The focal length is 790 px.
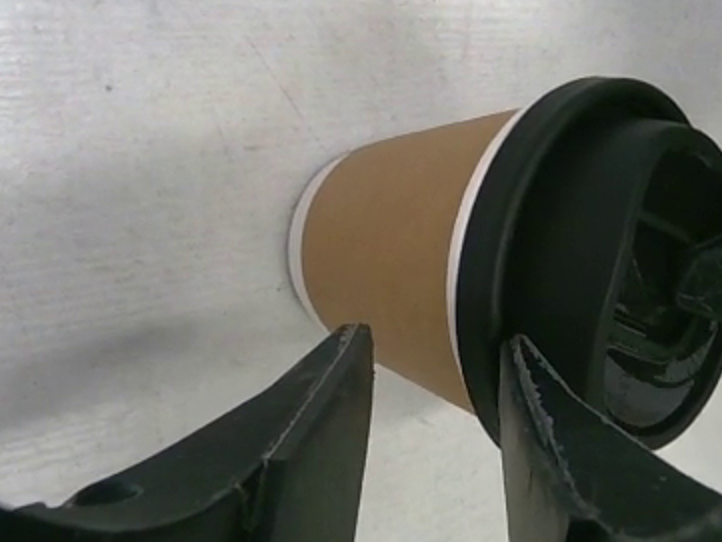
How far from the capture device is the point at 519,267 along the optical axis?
0.15 meters

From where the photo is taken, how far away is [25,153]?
19.7 centimetres

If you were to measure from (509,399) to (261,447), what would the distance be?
0.04m

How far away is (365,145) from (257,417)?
5.84 inches

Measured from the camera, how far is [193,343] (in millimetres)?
224

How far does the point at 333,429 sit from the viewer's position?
105 millimetres

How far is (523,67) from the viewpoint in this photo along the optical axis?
0.27 meters

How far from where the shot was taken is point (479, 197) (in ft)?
0.49

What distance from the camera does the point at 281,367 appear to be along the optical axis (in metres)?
0.24

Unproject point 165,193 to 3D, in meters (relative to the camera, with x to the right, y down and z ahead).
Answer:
(-0.051, -0.021, 0.215)

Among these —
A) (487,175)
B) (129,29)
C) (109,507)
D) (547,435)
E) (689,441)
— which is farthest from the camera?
(689,441)

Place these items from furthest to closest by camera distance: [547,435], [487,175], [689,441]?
[689,441]
[487,175]
[547,435]

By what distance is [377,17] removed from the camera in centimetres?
24.2

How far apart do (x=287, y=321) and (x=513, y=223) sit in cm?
10.9

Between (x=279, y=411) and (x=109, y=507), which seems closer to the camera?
(x=109, y=507)

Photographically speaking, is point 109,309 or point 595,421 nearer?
point 595,421

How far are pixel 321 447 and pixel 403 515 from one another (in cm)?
18.4

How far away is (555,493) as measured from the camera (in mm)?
75

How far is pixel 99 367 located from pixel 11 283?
0.03 metres

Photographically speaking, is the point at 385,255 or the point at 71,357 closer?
the point at 385,255

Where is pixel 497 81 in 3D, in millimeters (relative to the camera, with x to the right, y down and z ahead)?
(47, -66, 268)

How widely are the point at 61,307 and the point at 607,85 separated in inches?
5.59

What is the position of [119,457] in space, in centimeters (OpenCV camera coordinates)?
(-6.3, 4.9, 21.7)
